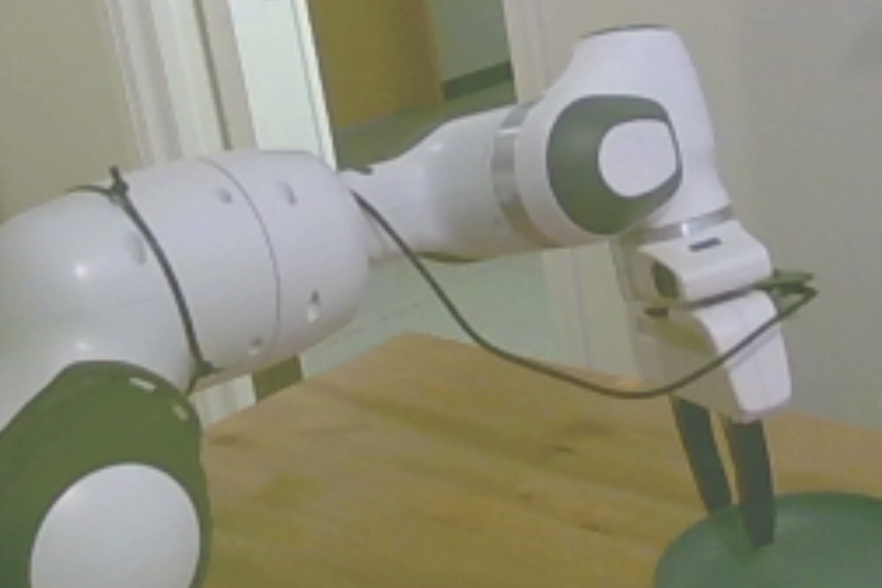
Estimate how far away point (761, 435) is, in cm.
88.6
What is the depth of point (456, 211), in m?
0.860
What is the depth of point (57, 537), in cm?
49.3
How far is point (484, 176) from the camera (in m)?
0.837
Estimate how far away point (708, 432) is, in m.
0.971
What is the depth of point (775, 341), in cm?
84.2
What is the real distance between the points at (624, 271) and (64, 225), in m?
0.409
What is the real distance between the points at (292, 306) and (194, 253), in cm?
5.6
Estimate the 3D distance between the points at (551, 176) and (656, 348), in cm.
21.8
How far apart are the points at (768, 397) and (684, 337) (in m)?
0.093
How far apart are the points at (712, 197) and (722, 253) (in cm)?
5.1
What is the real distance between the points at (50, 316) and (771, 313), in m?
0.436
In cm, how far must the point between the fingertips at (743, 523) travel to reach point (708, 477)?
4.5
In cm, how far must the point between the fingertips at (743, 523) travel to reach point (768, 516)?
4.7
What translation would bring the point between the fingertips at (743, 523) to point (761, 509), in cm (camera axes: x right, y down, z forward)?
0.7, -2.1, -4.6
